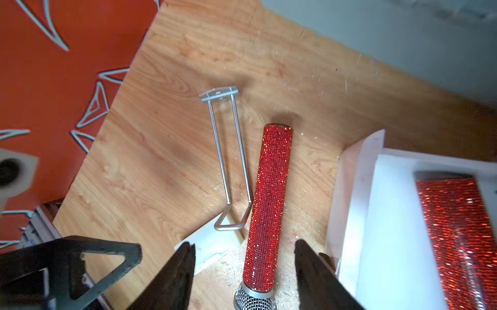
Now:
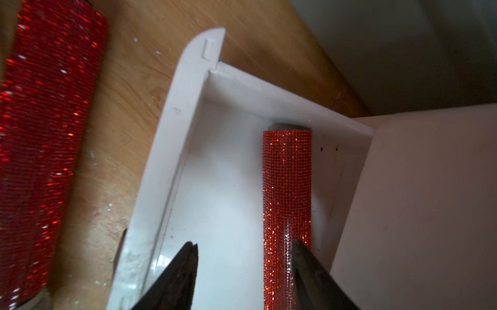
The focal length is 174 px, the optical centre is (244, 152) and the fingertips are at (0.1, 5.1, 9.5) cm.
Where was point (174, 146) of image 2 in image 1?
[362, 200]
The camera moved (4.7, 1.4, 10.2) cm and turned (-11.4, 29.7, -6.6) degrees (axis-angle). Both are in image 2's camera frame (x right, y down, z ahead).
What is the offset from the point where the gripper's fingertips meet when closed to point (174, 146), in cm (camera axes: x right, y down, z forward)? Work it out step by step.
Match in image 1: (362, 200)
Lens distortion: small
Without the rotation = (362, 200) rotated by (11.4, -29.7, 6.6) degrees = (253, 165)
Disparity in x = 253 − 174 = 79 px
Pixels from centre = 253 − 244 = 9 px
Depth = (focal length × move right − pixels from centre × move ahead) ÷ disparity = (174 × 4.7 − 9 × 10.2) ÷ 79 = (817.8 − 91.8) ÷ 79 = 726 ÷ 79 = 9.2 cm
Right of the camera = (x − centre x) × depth ÷ focal length = (174 − 244) × 9.2 ÷ 174 = -3.7 cm
Down from the camera = (y − centre y) × depth ÷ focal length = (146 − 152) × 9.2 ÷ 174 = -0.3 cm
From the fingertips = (right, down, depth) − fingertips = (-3.7, -0.3, 9.2) − (0.1, 5.1, 9.5) = (-3.8, -5.4, -0.3) cm
Is that point where the fingertips would close? no
